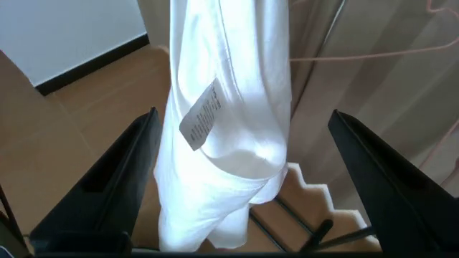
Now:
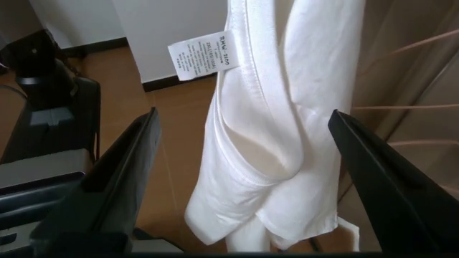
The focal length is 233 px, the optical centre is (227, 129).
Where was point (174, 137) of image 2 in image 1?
[100, 137]
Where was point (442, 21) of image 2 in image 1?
out of view
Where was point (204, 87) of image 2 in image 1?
[116, 73]
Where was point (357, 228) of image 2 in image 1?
[297, 164]
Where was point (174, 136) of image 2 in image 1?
[100, 136]
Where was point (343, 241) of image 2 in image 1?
[291, 180]
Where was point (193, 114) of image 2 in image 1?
[113, 106]
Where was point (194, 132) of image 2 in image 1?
[121, 125]
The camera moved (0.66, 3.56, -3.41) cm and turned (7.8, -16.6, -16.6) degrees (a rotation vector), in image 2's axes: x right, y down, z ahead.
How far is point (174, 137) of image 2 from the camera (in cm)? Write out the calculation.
In image 1: (100, 137)
Lens distortion: small
Without the rotation = (100, 137) rotated by (-7.8, 16.6, 16.6) degrees = (175, 142)
Parallax in y = 142 - 137 = 5 px, too small to triangulate
Depth by eye ≈ 165.5 cm
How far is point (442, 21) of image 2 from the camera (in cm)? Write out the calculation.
In image 1: out of view, so can't triangulate
Depth by eye ≈ 55.3 cm
